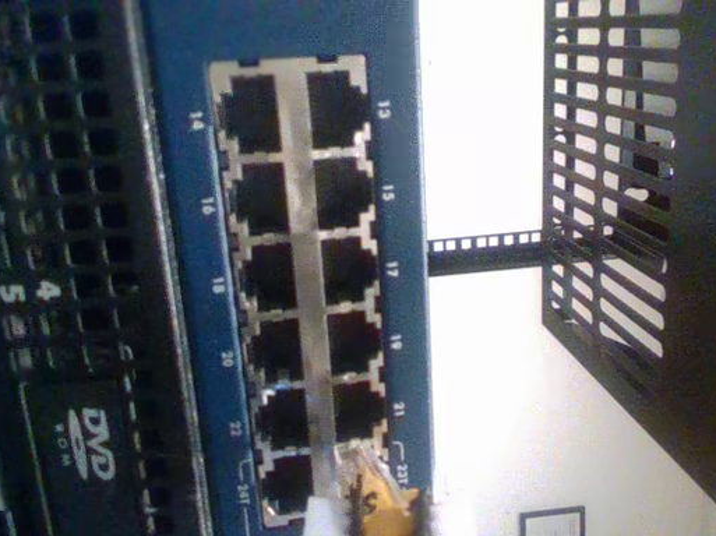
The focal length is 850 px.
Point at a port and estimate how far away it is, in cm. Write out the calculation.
Pixel: (338, 103)
Opposite edges: (336, 71), (341, 145)
Span in pixels = √((341 − 336)² + (145 − 71)²) = 74 px
True span ≈ 1.2 cm
Depth = focal length × true span ÷ span in pixels = 850 × 1.2 ÷ 74 = 13.8 cm
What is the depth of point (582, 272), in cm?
54.3
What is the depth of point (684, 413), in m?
0.41
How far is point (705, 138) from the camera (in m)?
0.36
